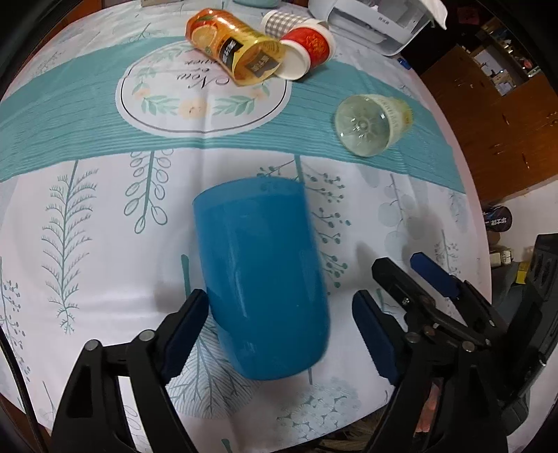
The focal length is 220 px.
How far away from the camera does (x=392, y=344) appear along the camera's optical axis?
0.066 metres

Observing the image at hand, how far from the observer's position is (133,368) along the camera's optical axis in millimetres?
49

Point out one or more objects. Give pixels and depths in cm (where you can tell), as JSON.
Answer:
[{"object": "orange-labelled clear cup", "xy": [233, 52]}, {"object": "red paper cup", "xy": [307, 48]}, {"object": "blue cup", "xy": [262, 275], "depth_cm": 9.5}]

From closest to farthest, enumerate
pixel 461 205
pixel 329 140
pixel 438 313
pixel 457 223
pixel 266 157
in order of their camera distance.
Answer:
1. pixel 438 313
2. pixel 266 157
3. pixel 329 140
4. pixel 457 223
5. pixel 461 205

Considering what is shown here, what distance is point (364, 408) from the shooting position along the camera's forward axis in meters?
0.154

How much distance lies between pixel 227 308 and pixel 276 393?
98 mm

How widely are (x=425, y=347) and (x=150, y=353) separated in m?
0.104

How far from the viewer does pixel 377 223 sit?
0.202 m

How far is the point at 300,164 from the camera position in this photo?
0.611ft

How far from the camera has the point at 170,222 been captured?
14.0 centimetres

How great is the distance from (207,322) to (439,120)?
62.6 centimetres

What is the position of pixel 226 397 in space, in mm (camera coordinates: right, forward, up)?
(-38, 122, -118)

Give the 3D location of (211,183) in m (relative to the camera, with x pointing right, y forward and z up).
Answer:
(-0.051, 0.156, 0.041)

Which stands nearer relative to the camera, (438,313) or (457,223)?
(438,313)

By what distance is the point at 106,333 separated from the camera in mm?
106

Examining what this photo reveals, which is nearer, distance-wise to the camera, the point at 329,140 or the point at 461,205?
the point at 329,140

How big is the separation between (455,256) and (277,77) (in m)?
0.359

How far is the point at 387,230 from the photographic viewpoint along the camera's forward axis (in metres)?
0.205
